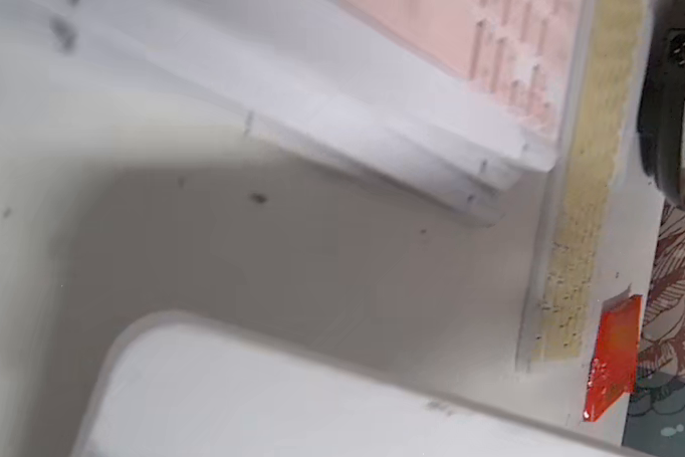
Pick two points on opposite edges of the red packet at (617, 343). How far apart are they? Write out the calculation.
Actual size ≈ 9.1 cm
Edges: (606, 411), (625, 296)
Size in pixels = √((625 - 606)² + (411 - 296)²) = 117 px
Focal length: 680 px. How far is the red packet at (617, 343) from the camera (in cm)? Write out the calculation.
Distance from the camera = focal length × actual size / size in pixels = 680 × 9.1 / 117 = 52.9 cm
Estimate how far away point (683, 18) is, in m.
0.51
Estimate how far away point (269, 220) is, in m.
0.18
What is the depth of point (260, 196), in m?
0.18
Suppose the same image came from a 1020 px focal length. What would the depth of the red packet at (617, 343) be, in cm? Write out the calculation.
Distance from the camera = focal length × actual size / size in pixels = 1020 × 9.1 / 117 = 79.3 cm
